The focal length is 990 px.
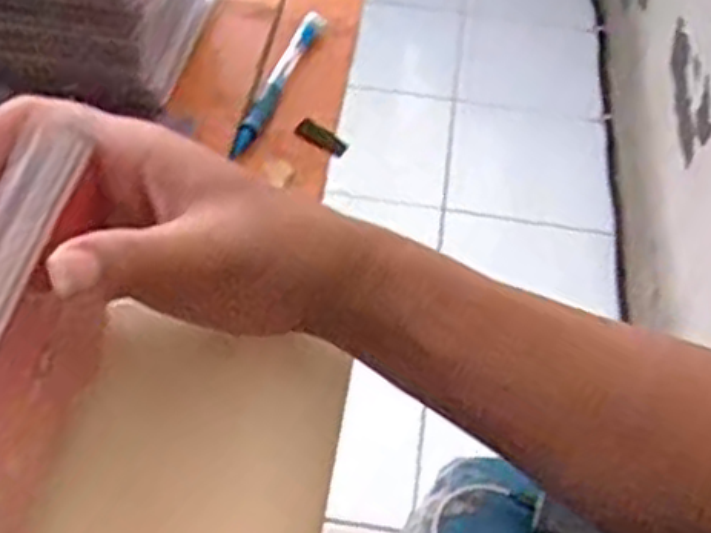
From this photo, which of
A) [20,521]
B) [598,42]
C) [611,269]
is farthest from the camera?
[598,42]

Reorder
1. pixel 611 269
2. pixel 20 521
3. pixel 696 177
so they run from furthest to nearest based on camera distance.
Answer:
pixel 611 269 > pixel 696 177 > pixel 20 521

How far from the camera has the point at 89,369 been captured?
16.08 inches

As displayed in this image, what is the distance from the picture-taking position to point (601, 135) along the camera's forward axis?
6.237ft

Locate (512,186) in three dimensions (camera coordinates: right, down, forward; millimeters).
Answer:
(292, -150, 1844)

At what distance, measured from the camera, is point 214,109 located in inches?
23.50

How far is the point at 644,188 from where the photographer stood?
1.643 meters

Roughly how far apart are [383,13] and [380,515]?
1.694 metres

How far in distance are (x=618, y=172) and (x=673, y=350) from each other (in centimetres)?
143.8

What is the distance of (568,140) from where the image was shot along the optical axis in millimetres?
1844

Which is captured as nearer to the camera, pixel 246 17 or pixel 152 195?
pixel 152 195

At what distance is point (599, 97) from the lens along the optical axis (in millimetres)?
2130

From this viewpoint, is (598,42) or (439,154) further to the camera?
(598,42)

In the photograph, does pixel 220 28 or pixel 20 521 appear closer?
pixel 20 521

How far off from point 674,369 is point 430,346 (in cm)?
11.5

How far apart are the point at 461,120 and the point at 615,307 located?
1.525 ft

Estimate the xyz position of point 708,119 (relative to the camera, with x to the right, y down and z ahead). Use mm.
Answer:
(473, -198, 1324)

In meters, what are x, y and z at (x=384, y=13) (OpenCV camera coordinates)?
(0.080, -0.699, 2.701)

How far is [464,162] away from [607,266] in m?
0.339

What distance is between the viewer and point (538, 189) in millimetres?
1822

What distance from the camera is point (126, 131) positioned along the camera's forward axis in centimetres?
36.6

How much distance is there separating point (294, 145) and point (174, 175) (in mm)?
180

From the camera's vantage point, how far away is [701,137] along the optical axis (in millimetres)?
1356
